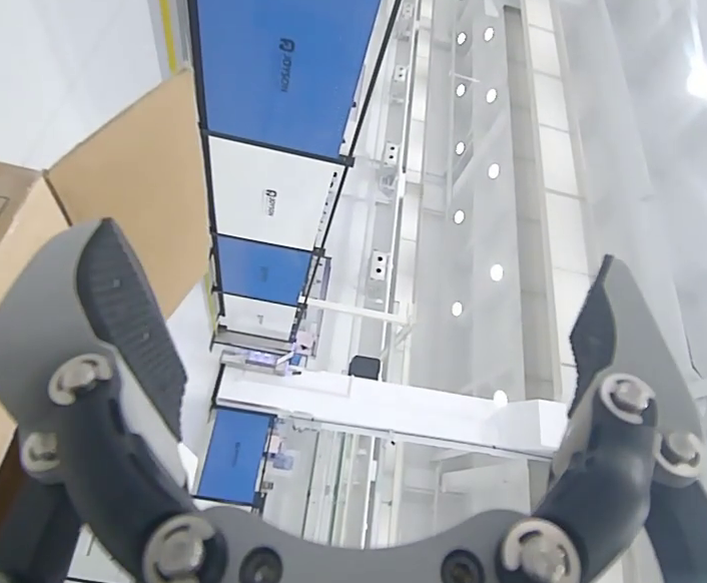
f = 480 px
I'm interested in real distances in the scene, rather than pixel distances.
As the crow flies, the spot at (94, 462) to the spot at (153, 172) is 30.6 cm.
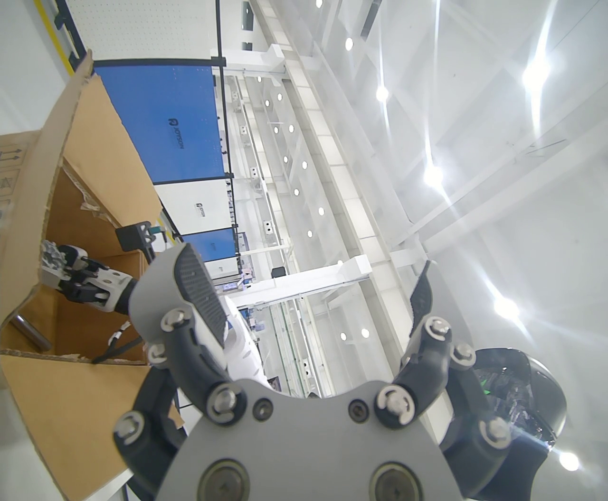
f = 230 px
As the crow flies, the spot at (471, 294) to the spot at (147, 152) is 523.9 cm.
